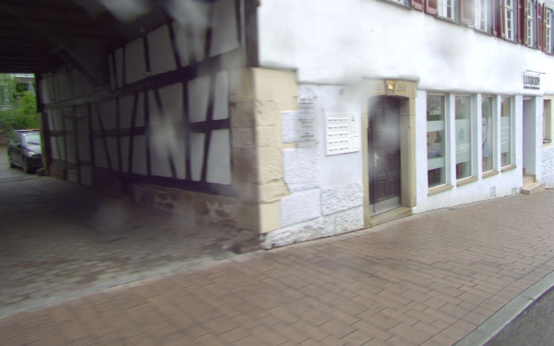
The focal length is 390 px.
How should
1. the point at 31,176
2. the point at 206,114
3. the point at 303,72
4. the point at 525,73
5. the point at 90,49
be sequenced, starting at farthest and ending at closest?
the point at 31,176, the point at 525,73, the point at 90,49, the point at 206,114, the point at 303,72

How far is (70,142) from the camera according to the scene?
462 inches

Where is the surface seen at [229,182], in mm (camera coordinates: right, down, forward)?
(-709, 132, 5836)

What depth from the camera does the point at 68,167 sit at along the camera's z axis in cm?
1215

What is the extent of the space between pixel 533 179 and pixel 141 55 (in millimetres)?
12620

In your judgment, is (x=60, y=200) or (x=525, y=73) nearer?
(x=60, y=200)

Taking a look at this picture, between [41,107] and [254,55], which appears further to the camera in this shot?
[41,107]

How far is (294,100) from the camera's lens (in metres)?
5.46

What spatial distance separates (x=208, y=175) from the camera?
6219 mm

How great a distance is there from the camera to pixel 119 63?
8.44 metres

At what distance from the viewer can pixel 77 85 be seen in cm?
1077

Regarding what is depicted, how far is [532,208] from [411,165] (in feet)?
11.3

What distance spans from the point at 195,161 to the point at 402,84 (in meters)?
4.06

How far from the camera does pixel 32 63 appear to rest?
11.4 metres

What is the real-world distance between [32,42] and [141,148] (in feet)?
11.4

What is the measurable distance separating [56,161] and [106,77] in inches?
220

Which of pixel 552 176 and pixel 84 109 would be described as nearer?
pixel 84 109

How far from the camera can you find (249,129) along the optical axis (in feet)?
16.8

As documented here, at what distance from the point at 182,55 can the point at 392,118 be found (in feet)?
14.1

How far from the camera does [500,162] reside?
35.5ft

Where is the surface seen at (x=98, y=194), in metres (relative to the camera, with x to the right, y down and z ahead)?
(-4.31, 0.49, 9.50)

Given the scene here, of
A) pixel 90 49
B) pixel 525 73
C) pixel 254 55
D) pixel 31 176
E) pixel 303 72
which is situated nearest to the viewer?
pixel 254 55

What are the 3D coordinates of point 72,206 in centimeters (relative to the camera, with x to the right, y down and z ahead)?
(-426, 67, 819)
